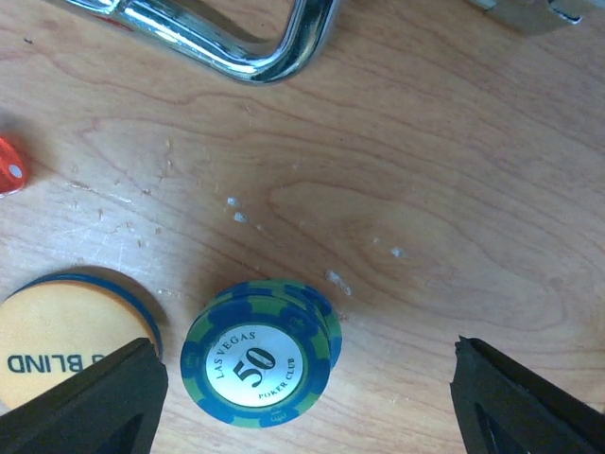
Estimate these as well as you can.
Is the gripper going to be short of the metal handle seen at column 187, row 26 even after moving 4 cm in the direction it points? no
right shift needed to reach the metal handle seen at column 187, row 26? no
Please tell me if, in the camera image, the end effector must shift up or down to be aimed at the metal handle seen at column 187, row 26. up
